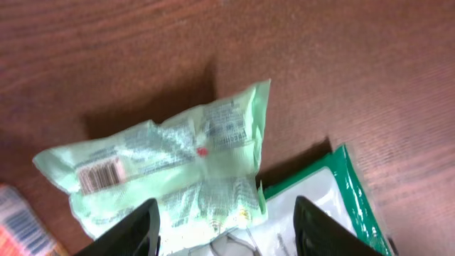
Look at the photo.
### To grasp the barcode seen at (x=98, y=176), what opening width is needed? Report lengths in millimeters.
12 mm

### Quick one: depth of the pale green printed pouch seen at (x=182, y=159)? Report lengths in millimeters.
118 mm

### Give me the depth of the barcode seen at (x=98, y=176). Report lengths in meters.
0.118 m

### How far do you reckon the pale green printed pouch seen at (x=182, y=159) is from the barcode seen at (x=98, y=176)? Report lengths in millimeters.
44 mm

